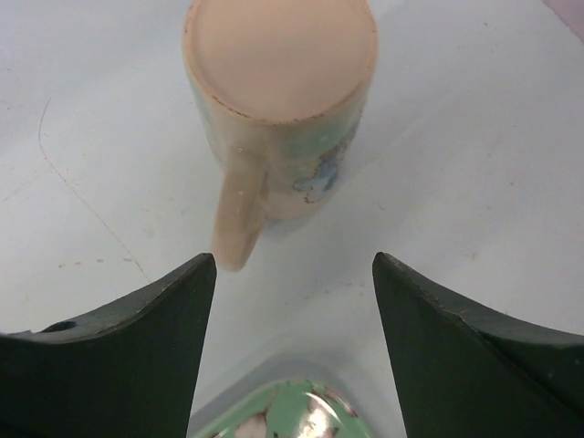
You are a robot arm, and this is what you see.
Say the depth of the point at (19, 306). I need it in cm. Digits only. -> 24.2
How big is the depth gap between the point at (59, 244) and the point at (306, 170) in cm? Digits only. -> 8.2
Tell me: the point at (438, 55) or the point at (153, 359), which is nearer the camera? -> point at (153, 359)
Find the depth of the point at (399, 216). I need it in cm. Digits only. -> 26.3
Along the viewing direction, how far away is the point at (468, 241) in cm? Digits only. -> 26.2
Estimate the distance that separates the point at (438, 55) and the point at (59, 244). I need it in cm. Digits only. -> 32.2
